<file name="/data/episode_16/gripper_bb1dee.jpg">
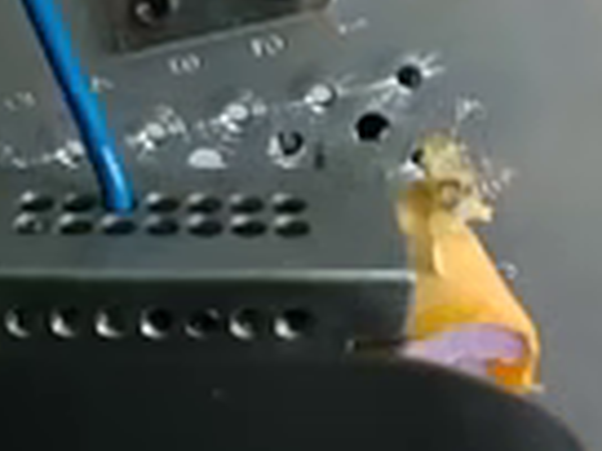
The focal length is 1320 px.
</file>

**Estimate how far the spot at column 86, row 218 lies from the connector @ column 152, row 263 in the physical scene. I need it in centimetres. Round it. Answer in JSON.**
{"answer_cm": 1}

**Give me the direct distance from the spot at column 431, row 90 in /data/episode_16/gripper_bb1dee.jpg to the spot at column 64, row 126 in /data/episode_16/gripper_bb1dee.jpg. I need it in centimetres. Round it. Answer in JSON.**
{"answer_cm": 9}

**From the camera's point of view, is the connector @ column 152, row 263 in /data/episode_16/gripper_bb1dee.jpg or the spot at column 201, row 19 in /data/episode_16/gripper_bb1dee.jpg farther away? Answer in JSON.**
{"answer": "spot at column 201, row 19 in /data/episode_16/gripper_bb1dee.jpg"}

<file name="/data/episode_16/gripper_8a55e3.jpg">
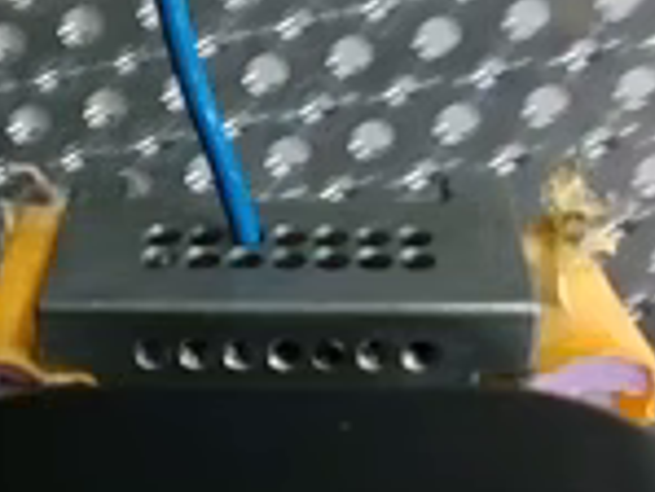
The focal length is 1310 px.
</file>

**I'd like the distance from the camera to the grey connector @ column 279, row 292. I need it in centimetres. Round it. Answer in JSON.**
{"answer_cm": 11}

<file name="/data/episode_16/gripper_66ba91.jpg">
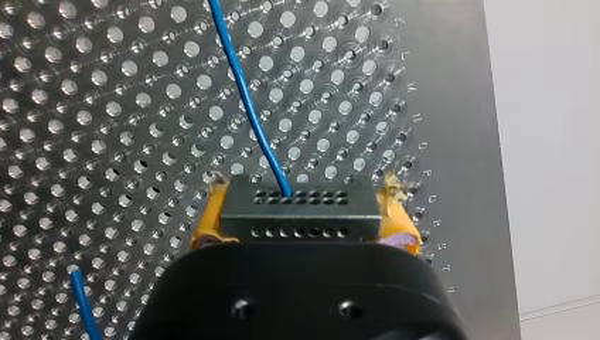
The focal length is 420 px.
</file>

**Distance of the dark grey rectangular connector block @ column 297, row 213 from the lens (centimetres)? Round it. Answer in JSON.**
{"answer_cm": 12}

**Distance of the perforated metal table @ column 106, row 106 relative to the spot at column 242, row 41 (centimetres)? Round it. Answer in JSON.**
{"answer_cm": 10}

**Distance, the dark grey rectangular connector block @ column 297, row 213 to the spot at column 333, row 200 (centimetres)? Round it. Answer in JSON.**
{"answer_cm": 1}

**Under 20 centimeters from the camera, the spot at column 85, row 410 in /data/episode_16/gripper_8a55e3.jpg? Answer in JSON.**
{"answer": true}

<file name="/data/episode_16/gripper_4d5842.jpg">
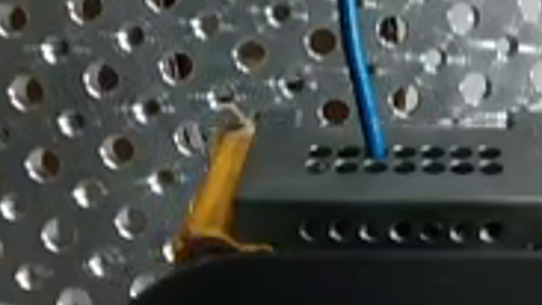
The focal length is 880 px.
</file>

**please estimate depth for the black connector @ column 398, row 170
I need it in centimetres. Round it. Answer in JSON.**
{"answer_cm": 11}

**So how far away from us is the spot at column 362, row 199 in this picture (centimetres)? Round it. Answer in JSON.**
{"answer_cm": 11}

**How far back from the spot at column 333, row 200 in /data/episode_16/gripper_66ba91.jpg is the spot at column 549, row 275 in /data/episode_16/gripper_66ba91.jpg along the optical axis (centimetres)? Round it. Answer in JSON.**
{"answer_cm": 101}

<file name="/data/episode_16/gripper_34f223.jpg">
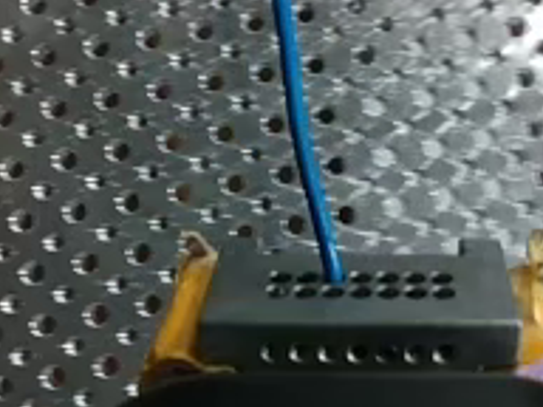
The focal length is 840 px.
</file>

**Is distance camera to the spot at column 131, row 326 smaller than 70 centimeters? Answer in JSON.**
{"answer": true}

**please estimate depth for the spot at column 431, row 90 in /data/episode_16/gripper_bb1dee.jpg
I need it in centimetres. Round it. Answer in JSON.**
{"answer_cm": 31}

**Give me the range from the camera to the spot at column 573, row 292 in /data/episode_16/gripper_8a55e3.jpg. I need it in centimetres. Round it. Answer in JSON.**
{"answer_cm": 12}

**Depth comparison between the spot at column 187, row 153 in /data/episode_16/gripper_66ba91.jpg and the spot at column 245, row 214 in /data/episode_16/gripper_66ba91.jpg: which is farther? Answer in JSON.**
{"answer": "spot at column 187, row 153 in /data/episode_16/gripper_66ba91.jpg"}

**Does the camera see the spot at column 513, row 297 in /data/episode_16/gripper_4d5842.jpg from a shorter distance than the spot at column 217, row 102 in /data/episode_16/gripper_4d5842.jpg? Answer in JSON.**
{"answer": true}

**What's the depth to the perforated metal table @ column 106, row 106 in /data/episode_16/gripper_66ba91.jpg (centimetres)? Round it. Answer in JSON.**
{"answer_cm": 27}

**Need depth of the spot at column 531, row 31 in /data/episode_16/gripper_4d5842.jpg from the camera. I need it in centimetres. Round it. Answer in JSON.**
{"answer_cm": 24}

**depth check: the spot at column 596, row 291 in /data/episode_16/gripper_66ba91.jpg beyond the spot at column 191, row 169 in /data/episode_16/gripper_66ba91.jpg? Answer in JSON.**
{"answer": true}

